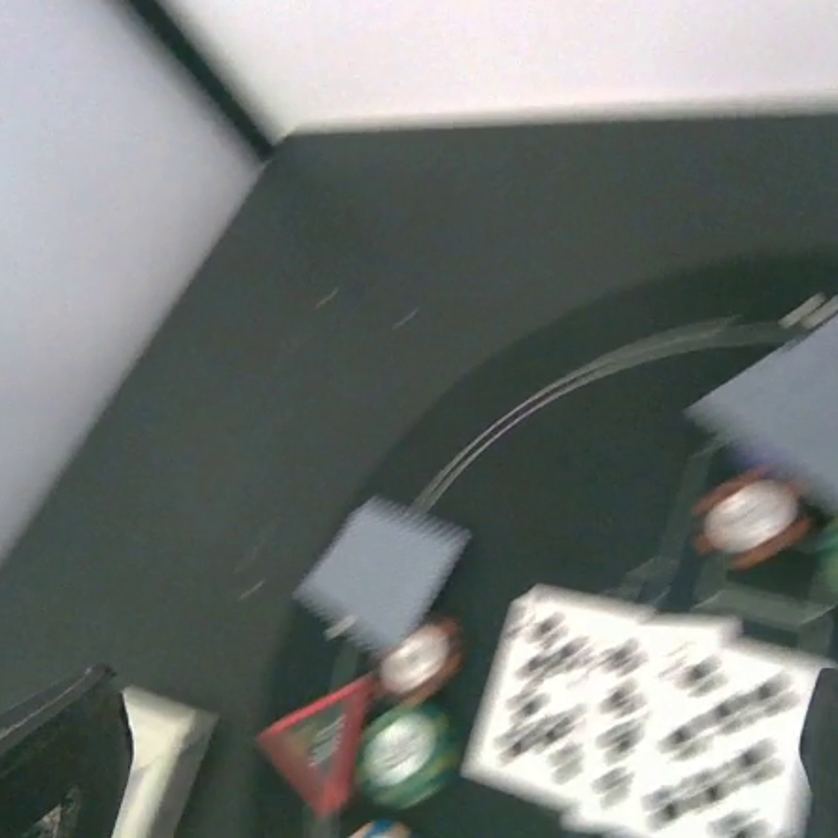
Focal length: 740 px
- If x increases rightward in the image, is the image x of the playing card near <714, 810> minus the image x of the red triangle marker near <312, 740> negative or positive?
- Positive
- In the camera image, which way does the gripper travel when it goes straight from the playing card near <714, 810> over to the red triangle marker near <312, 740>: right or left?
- Left
